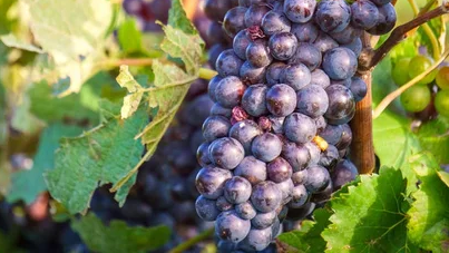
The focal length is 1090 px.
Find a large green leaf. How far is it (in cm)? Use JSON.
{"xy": [97, 162], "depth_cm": 60.1}
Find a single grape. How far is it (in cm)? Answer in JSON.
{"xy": [340, 105], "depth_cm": 49.6}
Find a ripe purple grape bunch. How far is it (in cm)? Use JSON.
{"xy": [288, 97], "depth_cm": 48.8}
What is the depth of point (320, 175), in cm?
50.2
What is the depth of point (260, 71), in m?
0.504
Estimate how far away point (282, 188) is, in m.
0.491
